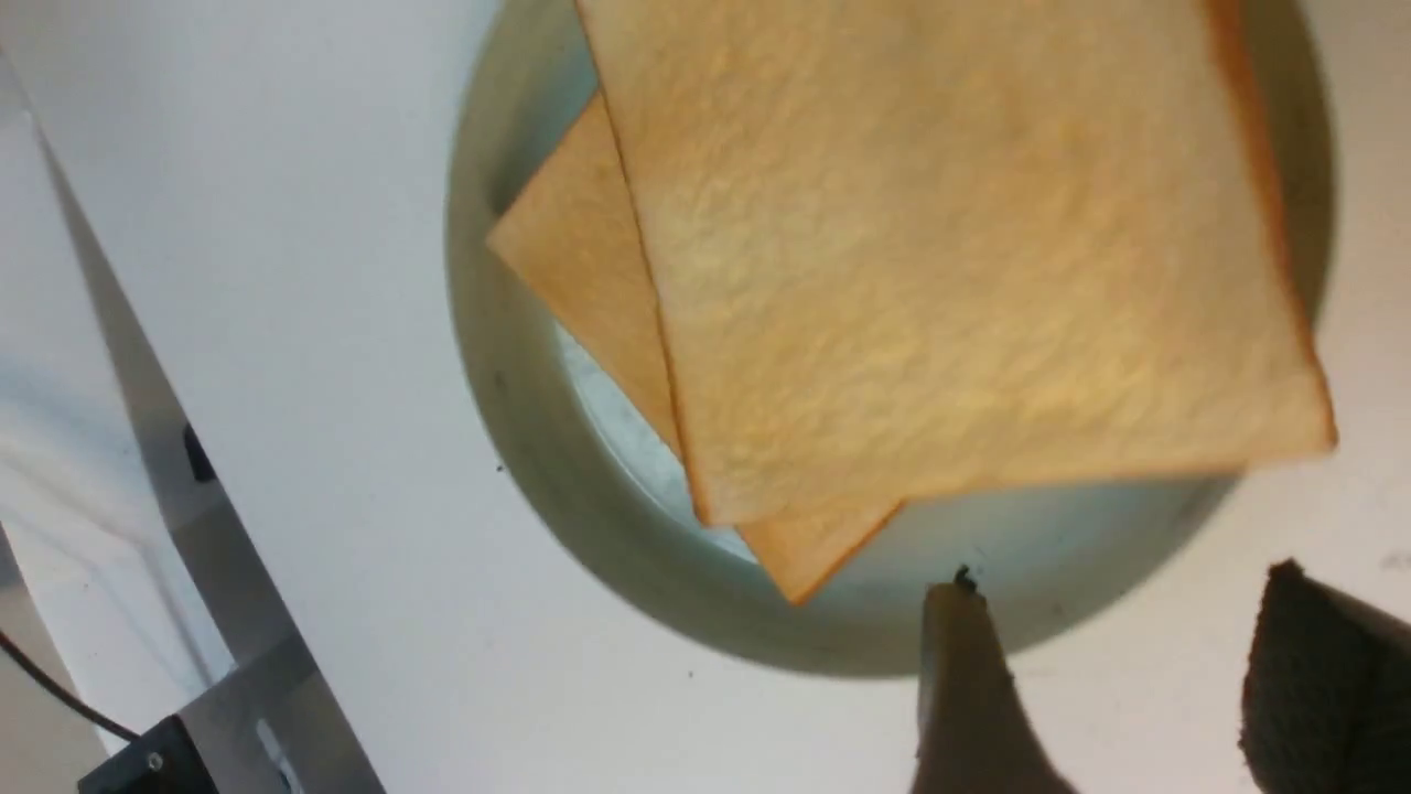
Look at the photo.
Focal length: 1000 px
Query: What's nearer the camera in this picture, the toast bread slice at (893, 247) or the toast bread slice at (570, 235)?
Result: the toast bread slice at (893, 247)
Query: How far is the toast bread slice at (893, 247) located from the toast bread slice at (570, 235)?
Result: 8.5cm
